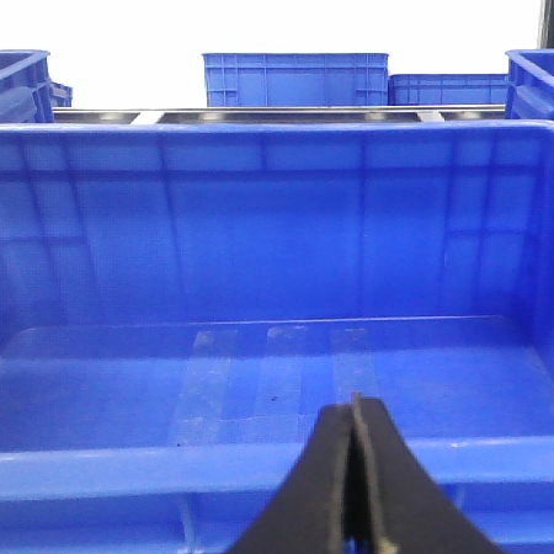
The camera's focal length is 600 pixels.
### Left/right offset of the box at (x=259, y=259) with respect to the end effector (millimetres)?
60 to the left

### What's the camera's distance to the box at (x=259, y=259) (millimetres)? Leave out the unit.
427

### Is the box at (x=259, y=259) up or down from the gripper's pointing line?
down

